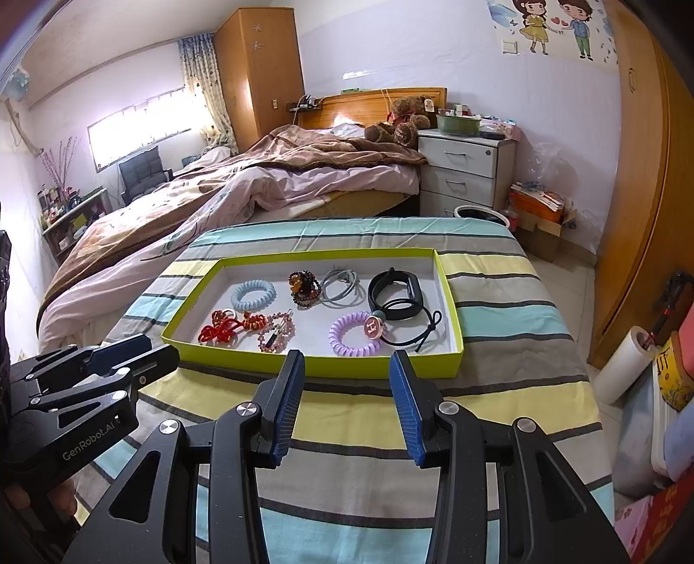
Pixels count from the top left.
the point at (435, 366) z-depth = 19 centimetres
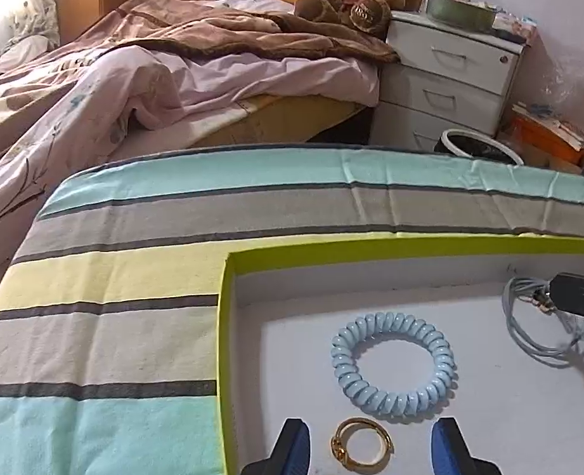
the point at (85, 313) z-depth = 19 centimetres
